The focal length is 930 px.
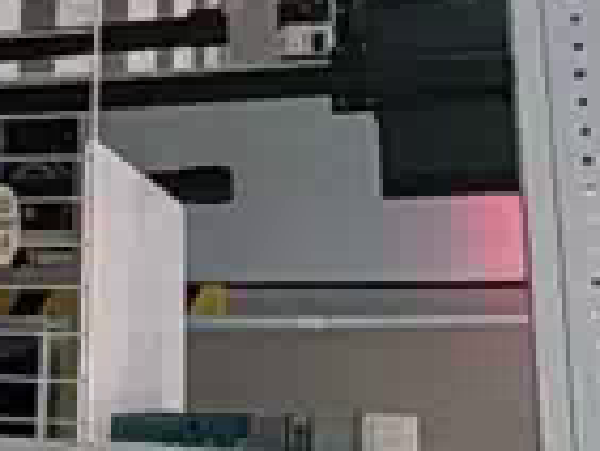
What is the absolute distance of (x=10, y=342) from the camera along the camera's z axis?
1.844 meters

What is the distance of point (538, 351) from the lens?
0.478m

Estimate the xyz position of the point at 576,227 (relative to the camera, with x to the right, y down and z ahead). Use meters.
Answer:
(0.133, 0.000, 0.485)

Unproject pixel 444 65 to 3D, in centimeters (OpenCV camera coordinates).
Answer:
(21.1, -24.3, 143.5)

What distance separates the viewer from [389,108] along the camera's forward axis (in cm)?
146.9

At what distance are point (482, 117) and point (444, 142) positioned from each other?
0.229 ft

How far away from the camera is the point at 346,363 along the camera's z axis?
2.127m

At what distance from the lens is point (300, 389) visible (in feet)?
7.002

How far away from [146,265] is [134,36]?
0.525 m

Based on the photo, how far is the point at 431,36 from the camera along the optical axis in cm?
149.8

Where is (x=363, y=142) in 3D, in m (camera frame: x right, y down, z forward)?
(0.138, -0.195, 2.187)

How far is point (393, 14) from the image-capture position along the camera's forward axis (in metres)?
1.557

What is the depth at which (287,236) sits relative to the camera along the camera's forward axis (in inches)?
85.89

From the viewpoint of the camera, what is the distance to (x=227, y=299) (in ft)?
7.176
